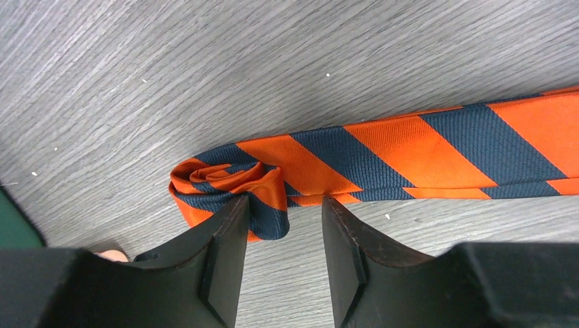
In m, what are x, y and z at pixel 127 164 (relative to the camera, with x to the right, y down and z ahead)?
(-0.101, 0.000, 0.183)

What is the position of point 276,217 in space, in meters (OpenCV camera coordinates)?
(-0.007, 0.026, 0.144)

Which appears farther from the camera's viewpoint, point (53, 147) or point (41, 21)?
point (53, 147)

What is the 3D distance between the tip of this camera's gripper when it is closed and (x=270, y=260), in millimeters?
59

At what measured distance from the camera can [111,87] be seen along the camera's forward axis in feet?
0.532

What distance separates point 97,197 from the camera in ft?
0.667

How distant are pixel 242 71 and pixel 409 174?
0.295 ft

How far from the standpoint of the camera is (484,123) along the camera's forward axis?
11.3 cm

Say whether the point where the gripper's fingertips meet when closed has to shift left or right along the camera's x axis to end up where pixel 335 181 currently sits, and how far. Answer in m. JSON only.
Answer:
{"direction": "right", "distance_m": 0.025}

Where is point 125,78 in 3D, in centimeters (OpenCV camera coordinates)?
(-8.8, -4.6, 15.7)

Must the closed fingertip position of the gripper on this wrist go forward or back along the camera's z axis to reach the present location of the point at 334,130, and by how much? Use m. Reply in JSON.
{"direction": "back", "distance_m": 0.018}

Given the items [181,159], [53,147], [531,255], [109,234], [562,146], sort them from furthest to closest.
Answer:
1. [109,234]
2. [53,147]
3. [181,159]
4. [562,146]
5. [531,255]

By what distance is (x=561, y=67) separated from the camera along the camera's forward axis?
110 mm

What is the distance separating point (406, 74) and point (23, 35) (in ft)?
0.665

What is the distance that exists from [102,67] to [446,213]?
19.5 centimetres

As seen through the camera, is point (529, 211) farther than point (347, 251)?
Yes

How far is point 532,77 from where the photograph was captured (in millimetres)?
113

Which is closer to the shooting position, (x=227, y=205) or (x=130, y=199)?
(x=227, y=205)

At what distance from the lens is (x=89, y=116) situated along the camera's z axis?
0.175 m

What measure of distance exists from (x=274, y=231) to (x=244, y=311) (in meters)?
0.105

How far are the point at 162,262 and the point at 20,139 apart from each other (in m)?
0.205

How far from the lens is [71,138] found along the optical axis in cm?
18.5

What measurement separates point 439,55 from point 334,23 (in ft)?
0.146

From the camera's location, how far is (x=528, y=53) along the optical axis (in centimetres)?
11.0

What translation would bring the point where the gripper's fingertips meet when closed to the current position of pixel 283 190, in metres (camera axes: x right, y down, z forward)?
(0.000, -0.006, -0.002)

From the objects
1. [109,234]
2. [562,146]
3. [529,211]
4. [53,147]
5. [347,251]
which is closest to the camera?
[347,251]

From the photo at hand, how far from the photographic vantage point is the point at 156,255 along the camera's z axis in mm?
74
